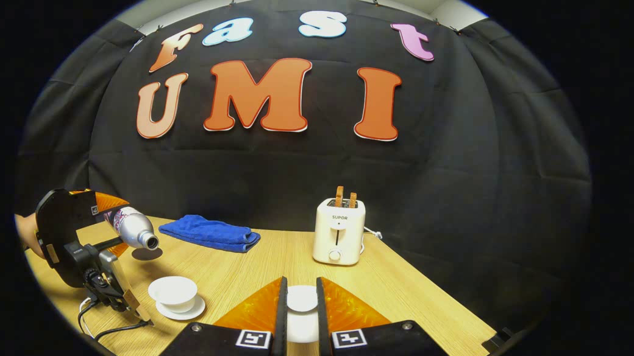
Query: Give me the depth of the blue cloth @ 210,233.
A: 30 inches
B: 21 inches
Result: B
Query: How far is the toaster @ 338,230 away from the tabletop @ 407,299?
A: 19 inches
B: 10 inches
Result: B
Query: How far does the surface at 434,306 lie from the point of view of this shot?
A: 10 inches
B: 5 inches
Result: A
Query: Does the tabletop @ 407,299 lie beyond 20 inches of the camera?
A: Yes
B: No
Result: B
